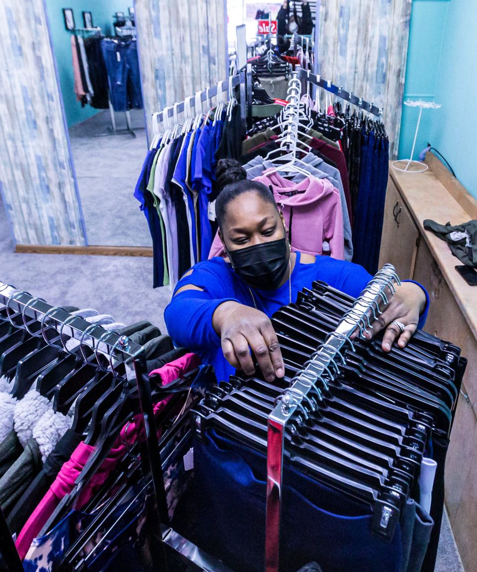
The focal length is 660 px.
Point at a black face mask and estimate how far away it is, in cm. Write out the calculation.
Location: (262, 263)
Edges: (233, 267), (288, 259)
Size in the image = sqrt((288 - 233)^2 + (267 - 259)^2) = 56 px
True size: about 12.5 cm
Distance = focal length * true size / size in the image = 660 * 12.5 / 56 = 147.3 cm
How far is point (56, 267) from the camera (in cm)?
359.8
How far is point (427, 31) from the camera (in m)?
2.98
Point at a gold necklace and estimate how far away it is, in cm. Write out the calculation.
Location: (288, 285)
Edges: (252, 301), (290, 276)
Size in the image = sqrt((290 - 252)^2 + (301 - 276)^2) = 45 px
True size: about 11.0 cm
Distance = focal length * true size / size in the image = 660 * 11.0 / 45 = 161.3 cm
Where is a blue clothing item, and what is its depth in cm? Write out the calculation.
Location: (235, 288)
Edges: (166, 323), (365, 270)
Size in the image = sqrt((365 - 166)^2 + (323 - 270)^2) = 206 px
True size: about 47.6 cm
Distance = focal length * true size / size in the image = 660 * 47.6 / 206 = 152.5 cm
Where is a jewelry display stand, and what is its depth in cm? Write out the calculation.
Location: (410, 162)
Edges: (408, 172), (424, 101)
Size in the image = sqrt((424 - 408)^2 + (172 - 101)^2) = 73 px
True size: about 34.2 cm
Distance = focal length * true size / size in the image = 660 * 34.2 / 73 = 309.2 cm
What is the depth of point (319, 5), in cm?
302.0
